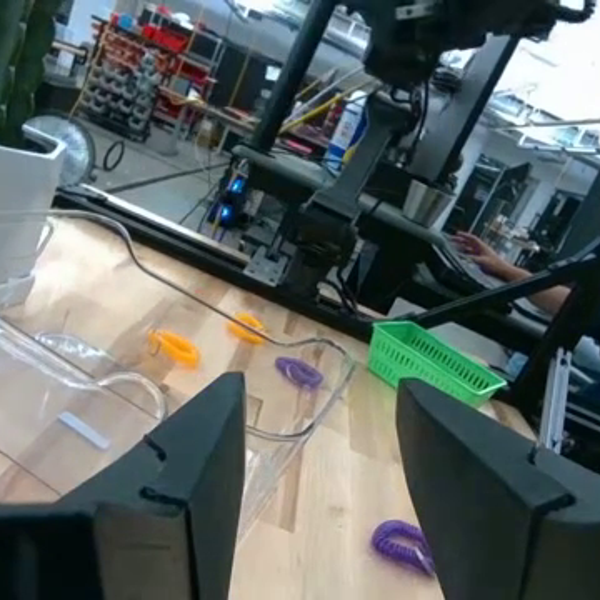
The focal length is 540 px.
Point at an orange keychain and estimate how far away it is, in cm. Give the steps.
Pixel: (169, 342)
Edge pixels: (146, 335), (199, 357)
Span in pixels = √((199 − 146)² + (357 − 335)²) = 57 px
Real span ≈ 4.6 cm
Depth = focal length × real span / span in pixels = 540 × 4.6 / 57 = 43.6 cm
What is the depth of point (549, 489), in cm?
6.4
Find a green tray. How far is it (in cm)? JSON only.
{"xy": [410, 352], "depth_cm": 61.8}
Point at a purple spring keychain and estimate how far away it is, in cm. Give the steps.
Pixel: (299, 372)
Edge pixels: (279, 359), (319, 385)
Span in pixels = √((319 − 279)² + (385 − 359)²) = 48 px
Real span ≈ 4.5 cm
Depth = focal length × real span / span in pixels = 540 × 4.5 / 48 = 50.6 cm
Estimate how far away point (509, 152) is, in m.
3.693
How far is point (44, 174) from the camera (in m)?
0.427
